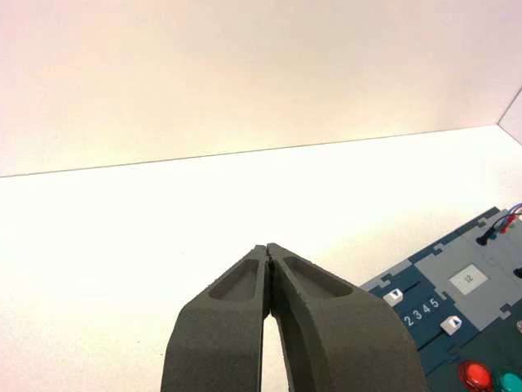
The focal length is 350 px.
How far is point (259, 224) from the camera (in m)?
0.578
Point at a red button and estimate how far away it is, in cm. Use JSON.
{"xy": [474, 373], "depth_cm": 35.6}
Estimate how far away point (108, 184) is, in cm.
61.0
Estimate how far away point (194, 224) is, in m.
0.566
